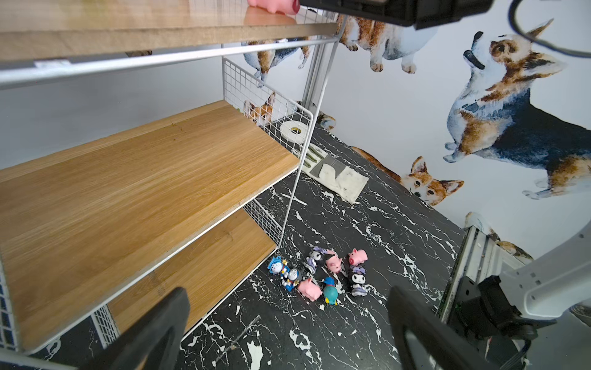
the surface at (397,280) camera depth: 19 inches
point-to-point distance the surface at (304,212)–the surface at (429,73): 20 inches
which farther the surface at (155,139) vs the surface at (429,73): the surface at (429,73)
